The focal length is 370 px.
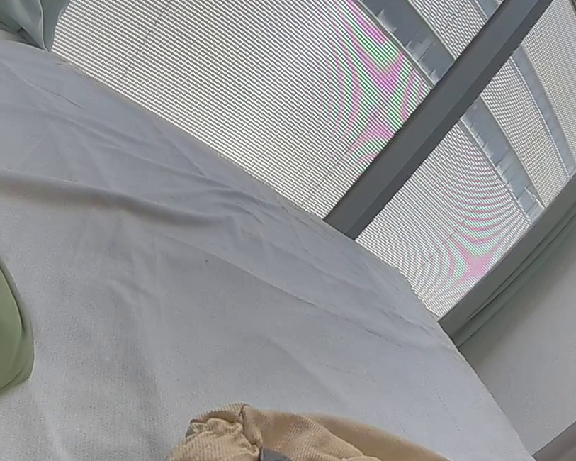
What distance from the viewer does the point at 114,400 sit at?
23.6 cm

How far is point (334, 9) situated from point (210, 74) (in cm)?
47.3

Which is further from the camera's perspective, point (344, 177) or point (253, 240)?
point (344, 177)

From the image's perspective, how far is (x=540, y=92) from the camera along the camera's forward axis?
1.505m

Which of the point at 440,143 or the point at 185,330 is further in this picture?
the point at 440,143

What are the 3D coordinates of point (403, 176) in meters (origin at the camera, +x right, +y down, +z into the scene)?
(0.467, -0.221, 1.470)

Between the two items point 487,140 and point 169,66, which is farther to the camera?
point 487,140

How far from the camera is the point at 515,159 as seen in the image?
1.642 meters

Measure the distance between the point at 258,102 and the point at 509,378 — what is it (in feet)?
5.911

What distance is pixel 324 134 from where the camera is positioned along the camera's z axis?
1.388 meters

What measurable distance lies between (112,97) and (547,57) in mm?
1782

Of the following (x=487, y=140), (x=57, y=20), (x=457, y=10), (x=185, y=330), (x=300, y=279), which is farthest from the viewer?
(x=487, y=140)

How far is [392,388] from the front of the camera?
1.953ft

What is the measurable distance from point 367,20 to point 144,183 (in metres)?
1.048

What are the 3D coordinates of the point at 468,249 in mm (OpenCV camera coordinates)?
(942, 85, 1835)

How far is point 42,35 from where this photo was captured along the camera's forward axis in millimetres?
786

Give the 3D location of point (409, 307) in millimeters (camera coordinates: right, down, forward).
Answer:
(418, 256, 1222)

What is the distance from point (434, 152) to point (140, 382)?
1479 mm

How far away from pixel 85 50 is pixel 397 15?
1056mm

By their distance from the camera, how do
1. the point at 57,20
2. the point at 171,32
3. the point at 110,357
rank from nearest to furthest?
the point at 110,357 < the point at 57,20 < the point at 171,32

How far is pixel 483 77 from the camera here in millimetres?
1344

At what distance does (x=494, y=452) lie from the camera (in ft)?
2.255

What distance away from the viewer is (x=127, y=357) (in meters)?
0.278
